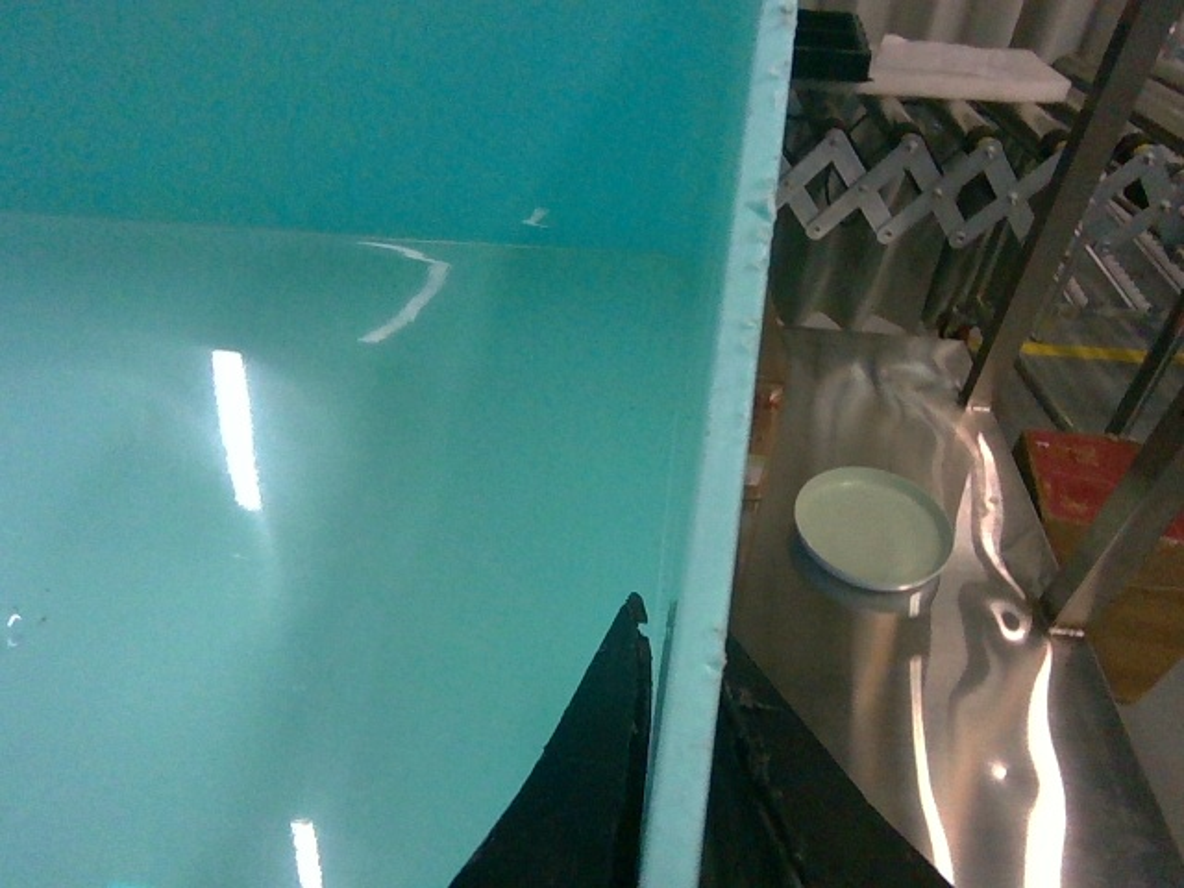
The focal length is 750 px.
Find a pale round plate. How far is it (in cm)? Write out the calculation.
Position in the image: (874, 528)
Opposite edges: (799, 492), (945, 565)
Span in the image = √((945 - 799)² + (565 - 492)²) = 163 px
Real span ≈ 19.1 cm
Distance = focal length × real span / span in the image = 750 × 19.1 / 163 = 87.9 cm
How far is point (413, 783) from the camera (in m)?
0.150
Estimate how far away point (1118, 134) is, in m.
0.827
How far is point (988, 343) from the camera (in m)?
1.041
